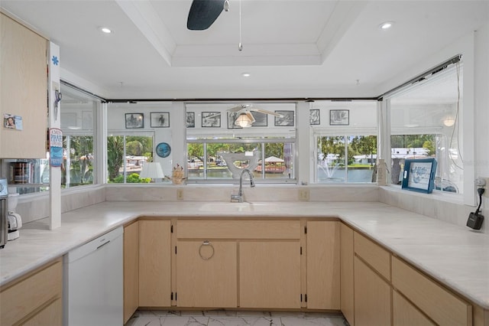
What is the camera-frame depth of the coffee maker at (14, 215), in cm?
146.0
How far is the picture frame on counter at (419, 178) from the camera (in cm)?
219.5
